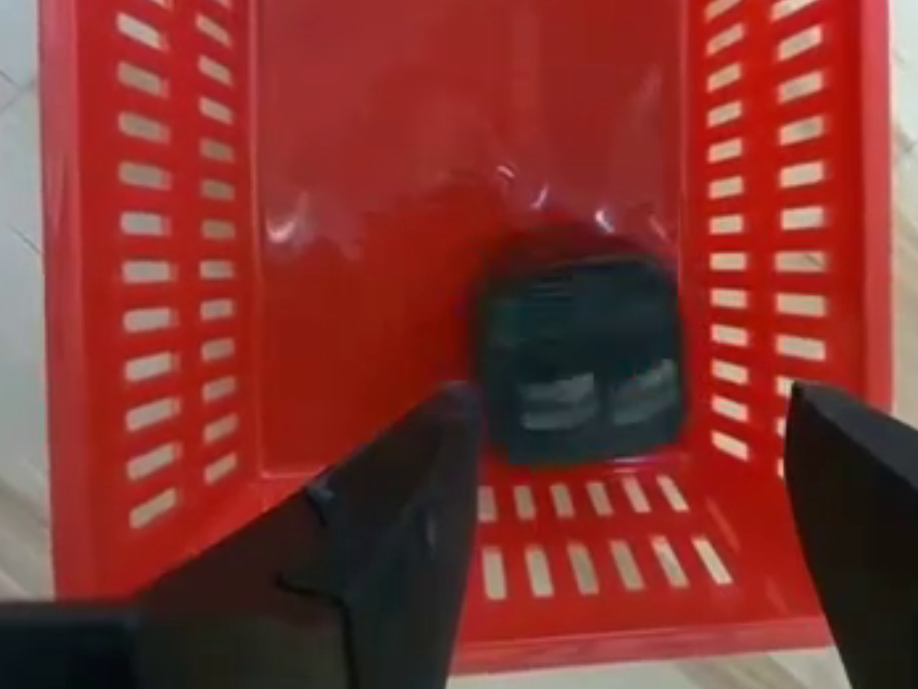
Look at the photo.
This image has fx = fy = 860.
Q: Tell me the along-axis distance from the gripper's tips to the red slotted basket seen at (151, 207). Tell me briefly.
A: It's 36 millimeters.
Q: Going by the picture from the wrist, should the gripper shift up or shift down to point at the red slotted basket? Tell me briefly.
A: Go up.
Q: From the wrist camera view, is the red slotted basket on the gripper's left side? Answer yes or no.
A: yes
